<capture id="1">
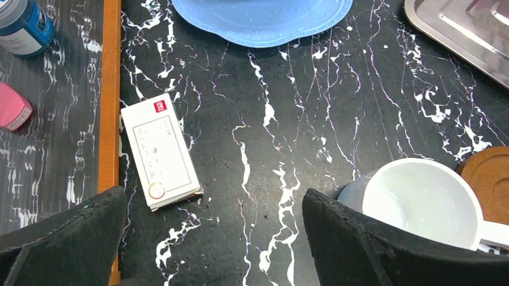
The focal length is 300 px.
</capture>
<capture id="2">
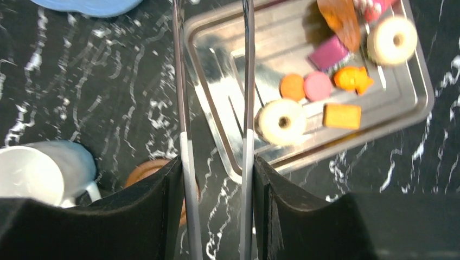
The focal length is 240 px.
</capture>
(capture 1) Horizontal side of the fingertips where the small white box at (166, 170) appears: left
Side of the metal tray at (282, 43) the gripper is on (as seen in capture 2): left
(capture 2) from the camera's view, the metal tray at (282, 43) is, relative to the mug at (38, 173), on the right.
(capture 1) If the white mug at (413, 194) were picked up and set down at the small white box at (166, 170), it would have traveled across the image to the left.
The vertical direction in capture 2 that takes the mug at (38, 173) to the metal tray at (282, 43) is up.
